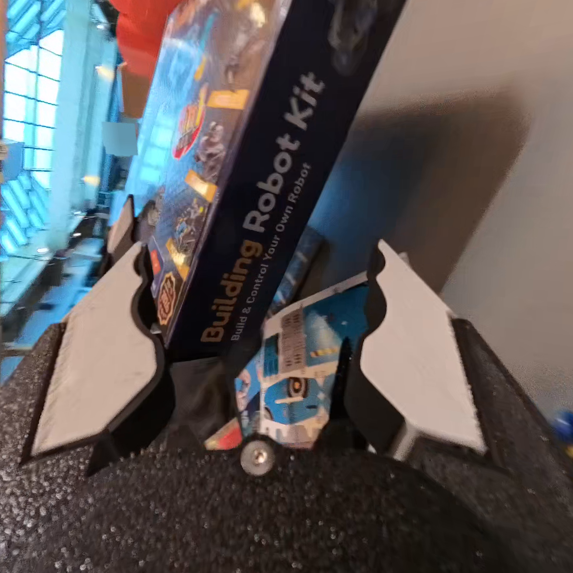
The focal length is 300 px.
closer: the light blue box at pixel (307, 366) or point (96, 327): point (96, 327)
measured depth of point (197, 177) (cm): 14.9
point (208, 91) depth from viewpoint (cm): 15.1
farther one between point (359, 302) and point (189, 189): point (359, 302)
point (77, 376) observed depth (cm): 6.7
point (103, 363) depth estimate (cm): 7.1
real distance the light blue box at pixel (307, 366) to point (96, 327) (cm): 18.3
